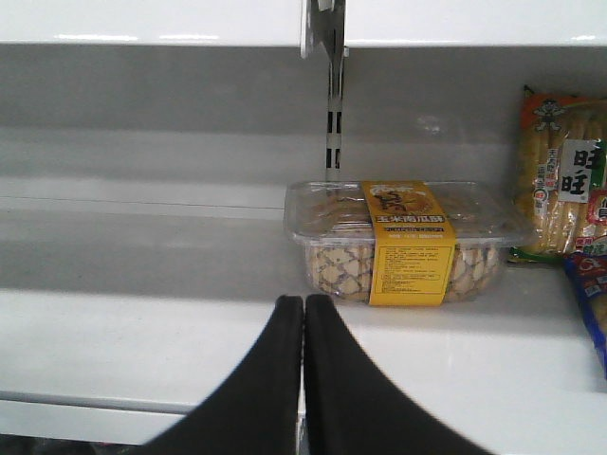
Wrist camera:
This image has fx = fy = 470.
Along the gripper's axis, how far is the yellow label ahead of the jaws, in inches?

roughly 11.3 inches

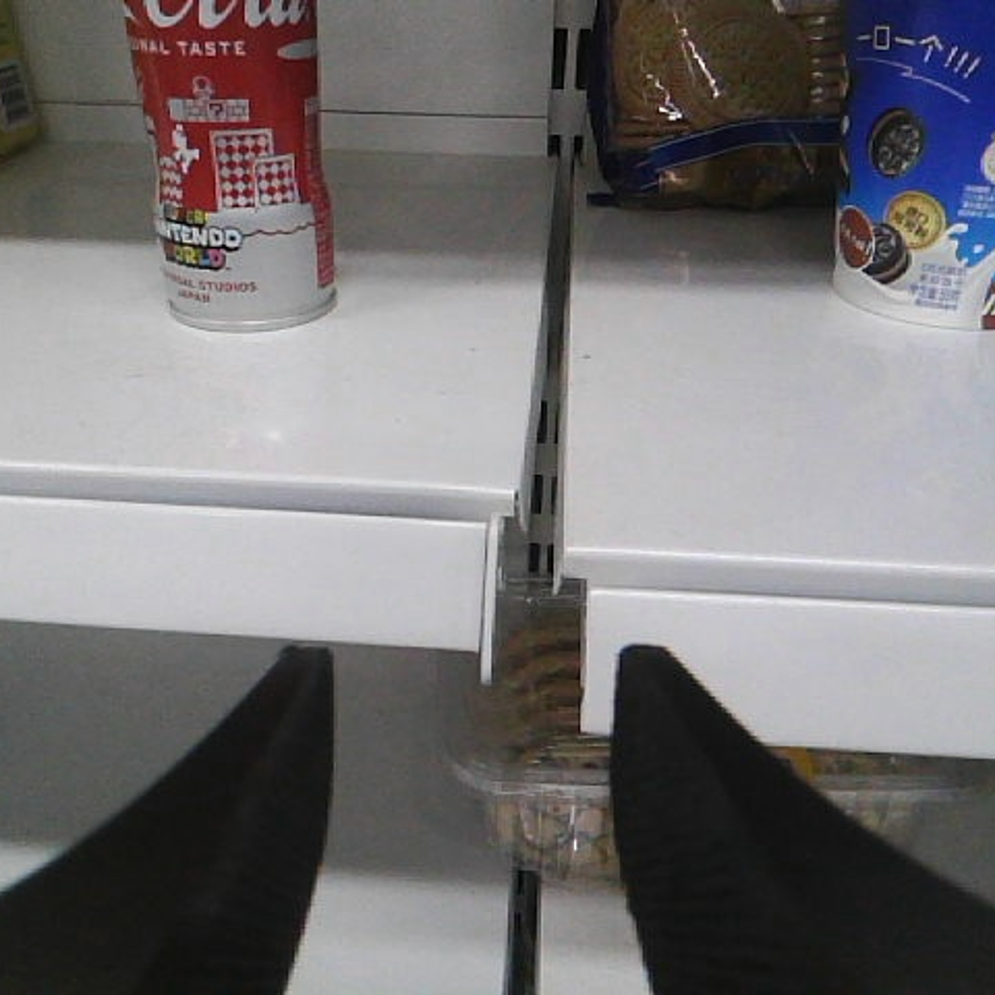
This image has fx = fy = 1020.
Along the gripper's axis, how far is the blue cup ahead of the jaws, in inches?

roughly 7.4 inches

